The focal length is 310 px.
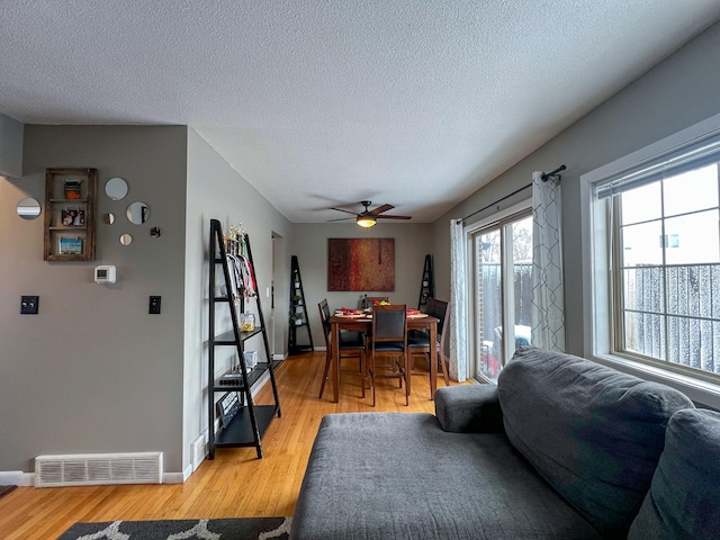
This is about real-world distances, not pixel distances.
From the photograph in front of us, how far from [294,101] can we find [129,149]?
117 centimetres

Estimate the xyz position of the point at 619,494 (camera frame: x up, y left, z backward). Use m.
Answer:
(-0.70, -0.81, -0.97)

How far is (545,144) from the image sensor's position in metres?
2.29

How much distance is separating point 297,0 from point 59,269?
2116 mm

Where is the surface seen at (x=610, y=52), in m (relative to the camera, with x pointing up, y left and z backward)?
(0.95, -1.09, -1.36)

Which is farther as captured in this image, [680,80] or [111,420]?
[111,420]

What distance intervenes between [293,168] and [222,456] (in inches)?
93.3

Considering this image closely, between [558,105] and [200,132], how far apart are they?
2244 mm

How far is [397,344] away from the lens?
136 inches

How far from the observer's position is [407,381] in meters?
3.23

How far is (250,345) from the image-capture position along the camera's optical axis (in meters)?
3.37

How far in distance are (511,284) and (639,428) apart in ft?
7.39

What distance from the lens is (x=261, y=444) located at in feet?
7.73

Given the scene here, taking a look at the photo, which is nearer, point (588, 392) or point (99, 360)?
point (588, 392)

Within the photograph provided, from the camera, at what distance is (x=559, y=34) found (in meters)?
1.27

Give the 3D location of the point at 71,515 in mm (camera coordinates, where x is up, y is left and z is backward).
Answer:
(-1335, 1567, -1702)

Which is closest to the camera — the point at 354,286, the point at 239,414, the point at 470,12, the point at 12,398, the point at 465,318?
the point at 470,12

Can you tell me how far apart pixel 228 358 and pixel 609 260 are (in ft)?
9.35

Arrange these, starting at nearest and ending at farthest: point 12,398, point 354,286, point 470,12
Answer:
1. point 470,12
2. point 12,398
3. point 354,286

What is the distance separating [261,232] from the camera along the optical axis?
3734 millimetres

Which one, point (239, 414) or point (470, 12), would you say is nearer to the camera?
point (470, 12)

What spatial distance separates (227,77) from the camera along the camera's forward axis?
5.05 feet

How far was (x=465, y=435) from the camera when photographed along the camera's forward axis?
1.58 metres
